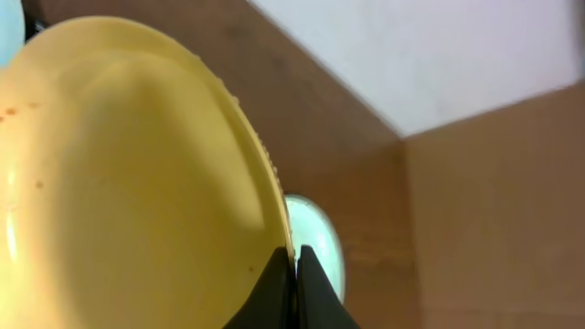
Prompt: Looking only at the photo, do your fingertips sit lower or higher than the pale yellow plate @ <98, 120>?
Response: lower

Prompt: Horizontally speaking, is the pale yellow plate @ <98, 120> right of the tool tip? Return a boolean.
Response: false

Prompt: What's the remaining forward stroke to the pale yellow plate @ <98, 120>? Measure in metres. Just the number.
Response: 0.056

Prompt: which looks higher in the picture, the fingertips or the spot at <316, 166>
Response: the spot at <316, 166>

